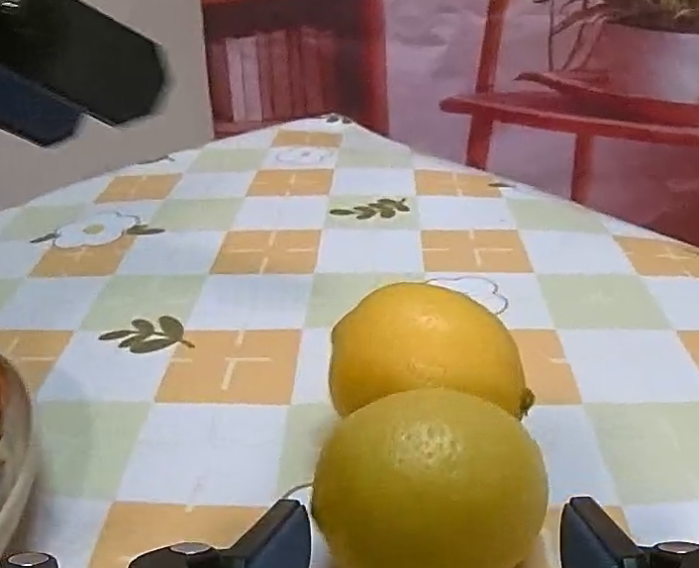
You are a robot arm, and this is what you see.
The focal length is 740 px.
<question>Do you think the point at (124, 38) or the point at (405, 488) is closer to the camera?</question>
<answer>point at (124, 38)</answer>
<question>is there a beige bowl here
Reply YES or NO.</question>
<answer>YES</answer>
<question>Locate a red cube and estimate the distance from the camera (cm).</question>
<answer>Not found</answer>
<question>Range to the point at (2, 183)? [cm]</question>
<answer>125.9</answer>
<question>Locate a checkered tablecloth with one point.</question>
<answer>(667, 400)</answer>
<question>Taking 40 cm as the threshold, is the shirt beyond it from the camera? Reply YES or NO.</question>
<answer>Not visible</answer>
